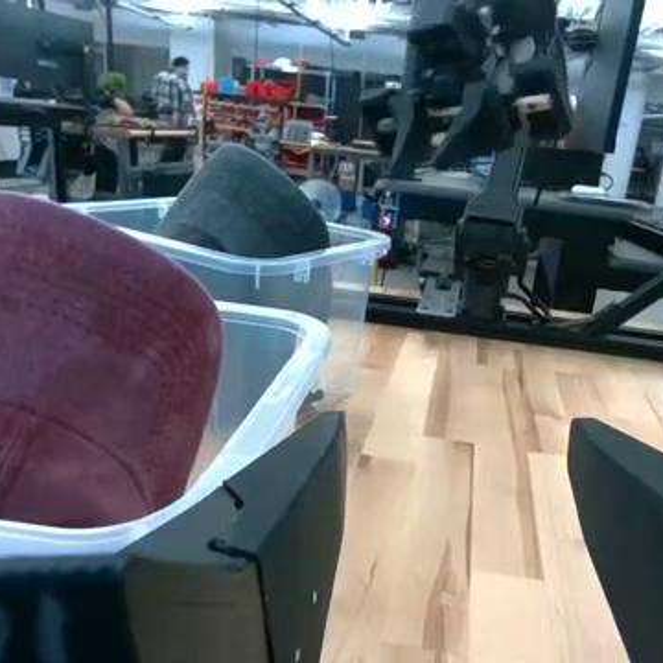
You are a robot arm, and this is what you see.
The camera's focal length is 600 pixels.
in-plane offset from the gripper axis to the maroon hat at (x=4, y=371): Left by 6.3 inches / down by 1.2 inches.
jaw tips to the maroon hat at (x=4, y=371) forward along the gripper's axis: 4.1 inches.
